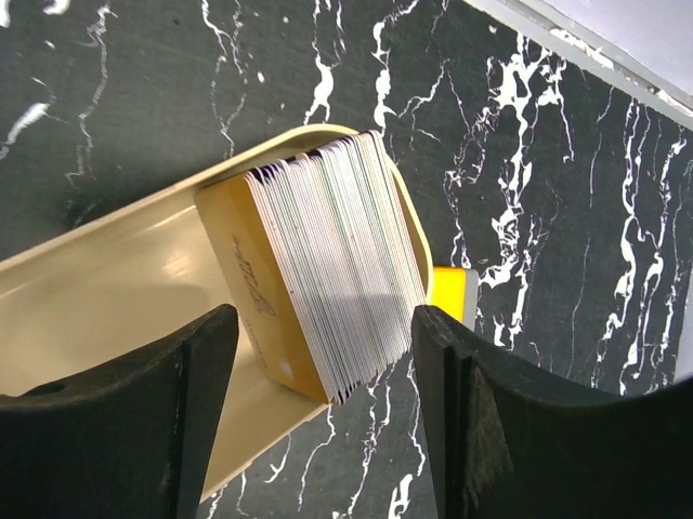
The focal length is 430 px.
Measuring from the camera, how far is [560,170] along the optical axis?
0.947 feet

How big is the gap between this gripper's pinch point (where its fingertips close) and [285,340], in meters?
0.022

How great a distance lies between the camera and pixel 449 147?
0.798 feet

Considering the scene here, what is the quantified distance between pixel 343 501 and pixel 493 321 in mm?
138

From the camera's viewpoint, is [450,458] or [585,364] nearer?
[450,458]

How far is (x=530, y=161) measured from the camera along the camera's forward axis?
27.4 centimetres

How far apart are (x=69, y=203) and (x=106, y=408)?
129mm

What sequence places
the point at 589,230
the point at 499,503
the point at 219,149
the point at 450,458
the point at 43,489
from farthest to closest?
1. the point at 589,230
2. the point at 219,149
3. the point at 450,458
4. the point at 499,503
5. the point at 43,489

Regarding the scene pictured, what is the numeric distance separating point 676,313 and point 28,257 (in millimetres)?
463

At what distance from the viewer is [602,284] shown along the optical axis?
32.1cm

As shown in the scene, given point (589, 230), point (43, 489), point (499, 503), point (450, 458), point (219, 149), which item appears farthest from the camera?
point (589, 230)

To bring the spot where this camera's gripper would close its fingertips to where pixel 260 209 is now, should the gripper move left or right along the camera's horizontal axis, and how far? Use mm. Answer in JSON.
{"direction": "left", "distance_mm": 20}

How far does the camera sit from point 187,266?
179 millimetres

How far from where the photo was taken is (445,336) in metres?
0.109

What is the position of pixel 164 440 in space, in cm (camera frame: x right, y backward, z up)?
(-3.6, -8.2, -3.5)

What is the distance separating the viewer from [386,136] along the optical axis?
223 millimetres

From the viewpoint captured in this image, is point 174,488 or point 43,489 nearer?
point 43,489

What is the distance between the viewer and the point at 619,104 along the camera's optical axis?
314 mm

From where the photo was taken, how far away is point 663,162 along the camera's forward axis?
1.137 feet

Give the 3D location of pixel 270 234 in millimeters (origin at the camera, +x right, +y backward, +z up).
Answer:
(-25, -138, 10)

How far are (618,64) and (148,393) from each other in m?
0.371

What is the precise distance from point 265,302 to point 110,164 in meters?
0.082

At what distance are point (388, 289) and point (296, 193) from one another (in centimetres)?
5.0

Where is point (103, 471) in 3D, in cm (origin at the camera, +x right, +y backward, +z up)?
(-3.6, -6.2, -3.1)

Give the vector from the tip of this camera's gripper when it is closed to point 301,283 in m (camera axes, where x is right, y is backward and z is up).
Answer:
(-0.007, 0.005, 0.010)

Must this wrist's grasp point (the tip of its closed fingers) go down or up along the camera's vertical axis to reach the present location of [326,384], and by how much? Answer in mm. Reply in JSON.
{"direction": "down", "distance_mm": 26}

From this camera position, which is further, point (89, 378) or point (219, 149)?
point (219, 149)
